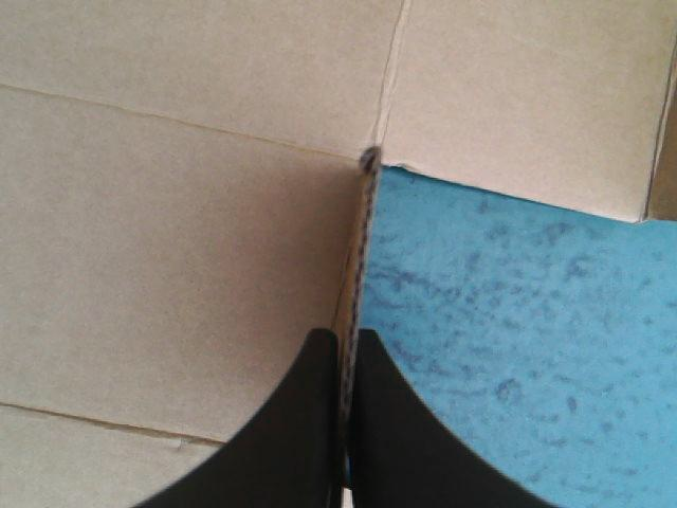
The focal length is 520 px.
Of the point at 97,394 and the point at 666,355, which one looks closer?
the point at 97,394

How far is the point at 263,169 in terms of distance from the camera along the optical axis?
0.173m

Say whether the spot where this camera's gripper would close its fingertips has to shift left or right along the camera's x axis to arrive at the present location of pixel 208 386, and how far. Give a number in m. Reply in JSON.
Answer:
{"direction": "left", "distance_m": 0.043}

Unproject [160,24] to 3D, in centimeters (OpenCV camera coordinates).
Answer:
(-5.6, -6.5, 16.8)

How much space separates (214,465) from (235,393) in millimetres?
109

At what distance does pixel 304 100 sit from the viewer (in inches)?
6.85

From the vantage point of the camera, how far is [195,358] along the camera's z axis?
0.563 feet

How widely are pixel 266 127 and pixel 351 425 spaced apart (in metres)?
0.108

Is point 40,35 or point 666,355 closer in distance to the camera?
point 40,35

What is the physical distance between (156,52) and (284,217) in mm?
66

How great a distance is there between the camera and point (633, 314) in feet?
0.622

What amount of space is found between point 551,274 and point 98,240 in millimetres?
153

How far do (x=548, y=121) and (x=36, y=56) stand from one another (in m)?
0.169

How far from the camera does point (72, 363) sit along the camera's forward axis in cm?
16.7

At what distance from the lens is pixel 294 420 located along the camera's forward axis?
3.18 inches

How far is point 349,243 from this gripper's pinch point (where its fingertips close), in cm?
6.0

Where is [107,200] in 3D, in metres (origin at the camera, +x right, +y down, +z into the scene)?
(-0.073, -0.009, 0.168)

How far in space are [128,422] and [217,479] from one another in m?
0.122

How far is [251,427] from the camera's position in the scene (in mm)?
79

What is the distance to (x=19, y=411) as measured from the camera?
166 mm

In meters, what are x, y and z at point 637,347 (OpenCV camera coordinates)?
(0.108, 0.043, 0.190)

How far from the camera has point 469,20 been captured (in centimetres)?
17.9

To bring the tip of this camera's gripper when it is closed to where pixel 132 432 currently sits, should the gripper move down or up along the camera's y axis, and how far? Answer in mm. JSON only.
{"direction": "down", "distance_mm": 33}

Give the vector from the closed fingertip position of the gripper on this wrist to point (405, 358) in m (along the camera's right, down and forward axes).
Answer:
(0.022, 0.012, 0.058)
